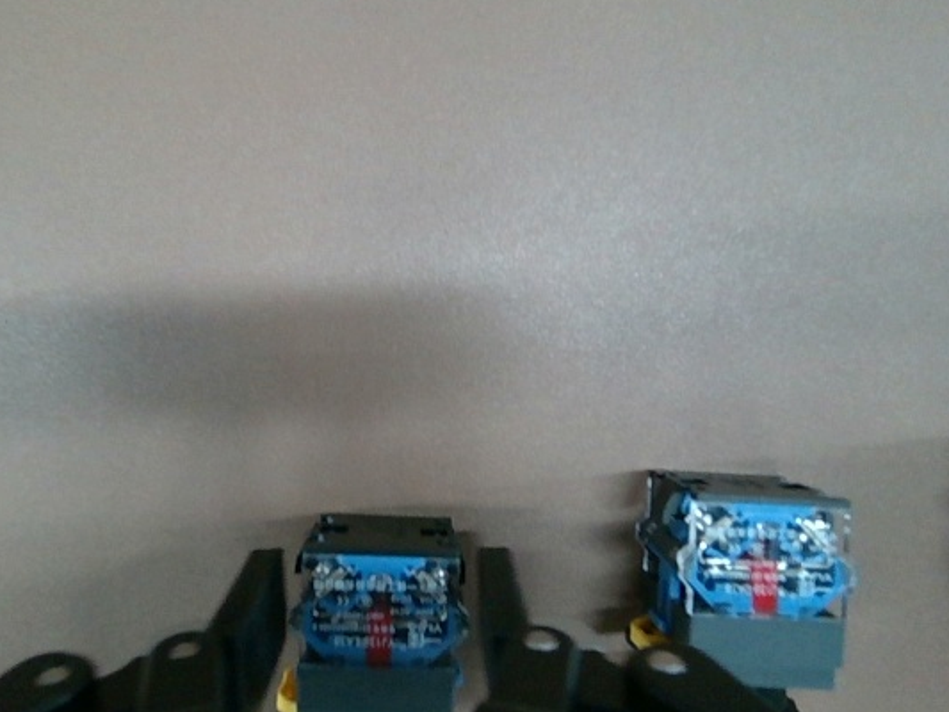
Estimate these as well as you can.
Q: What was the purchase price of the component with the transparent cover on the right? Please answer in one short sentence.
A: The purchase price cannot be determined from the photo.
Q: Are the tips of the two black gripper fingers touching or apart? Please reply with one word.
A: Apart
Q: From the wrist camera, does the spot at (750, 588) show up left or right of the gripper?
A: right
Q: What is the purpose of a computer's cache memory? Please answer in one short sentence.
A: Cache memory stores frequently used data so that the processor can access it quickly.
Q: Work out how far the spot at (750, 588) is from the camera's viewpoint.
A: approximately 137 mm
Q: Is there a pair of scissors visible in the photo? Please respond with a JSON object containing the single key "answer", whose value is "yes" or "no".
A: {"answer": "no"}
